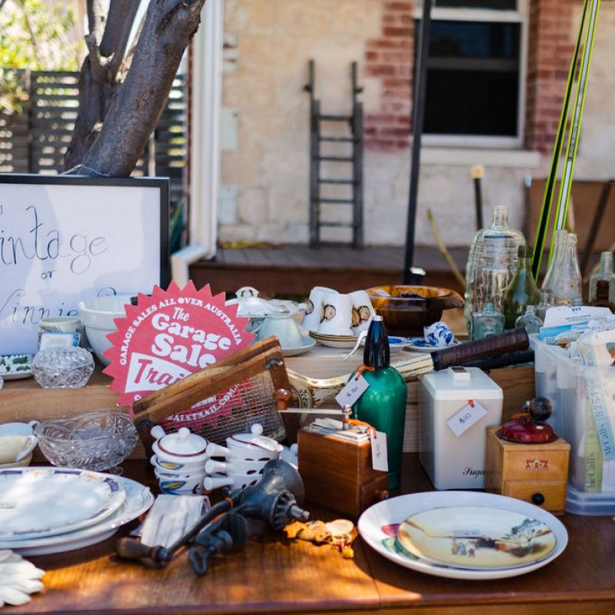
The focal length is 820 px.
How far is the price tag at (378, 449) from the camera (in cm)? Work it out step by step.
Edges: (378, 431), (380, 471)
True size ≈ 6.8 cm
Size in pixels = sqrt((380 - 378)^2 + (471 - 431)^2) = 40 px
Distance = focal length * true size / size in pixels = 820 * 6.8 / 40 = 139.4 cm
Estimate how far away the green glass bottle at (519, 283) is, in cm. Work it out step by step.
Edges: (531, 248), (506, 329)
True size ≈ 19.8 cm
Size in pixels = sqrt((531 - 506)^2 + (329 - 248)^2) = 85 px
Distance = focal length * true size / size in pixels = 820 * 19.8 / 85 = 191.0 cm
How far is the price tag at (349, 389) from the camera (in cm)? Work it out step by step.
Edges: (364, 377), (339, 405)
True size ≈ 6.7 cm
Size in pixels = sqrt((364 - 339)^2 + (405 - 377)^2) = 38 px
Distance = focal length * true size / size in pixels = 820 * 6.7 / 38 = 144.6 cm
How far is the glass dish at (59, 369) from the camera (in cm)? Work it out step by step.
Edges: (31, 366), (95, 366)
True size ≈ 12.3 cm
Size in pixels = 95 - 31 = 64 px
Distance = focal length * true size / size in pixels = 820 * 12.3 / 64 = 157.6 cm
